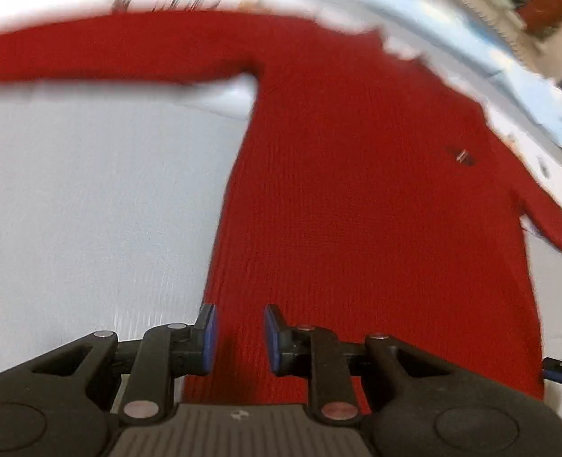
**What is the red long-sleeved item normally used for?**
It is normally worn as clothing on the upper body.

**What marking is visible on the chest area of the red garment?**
There is a small dark mark on the chest area.

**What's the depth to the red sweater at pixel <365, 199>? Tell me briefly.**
Looks like 31.1 centimeters.

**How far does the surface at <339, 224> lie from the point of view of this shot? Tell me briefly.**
Estimated at 28.4 centimeters.

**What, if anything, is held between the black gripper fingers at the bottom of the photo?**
Nothing appears to be held.

